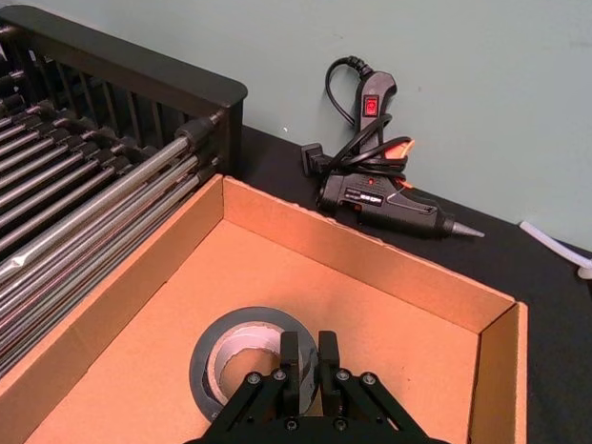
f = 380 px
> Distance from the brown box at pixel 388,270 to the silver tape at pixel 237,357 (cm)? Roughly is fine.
10 centimetres
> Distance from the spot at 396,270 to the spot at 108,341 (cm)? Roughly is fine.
17 centimetres
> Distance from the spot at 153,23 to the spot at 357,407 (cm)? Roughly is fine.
36 centimetres
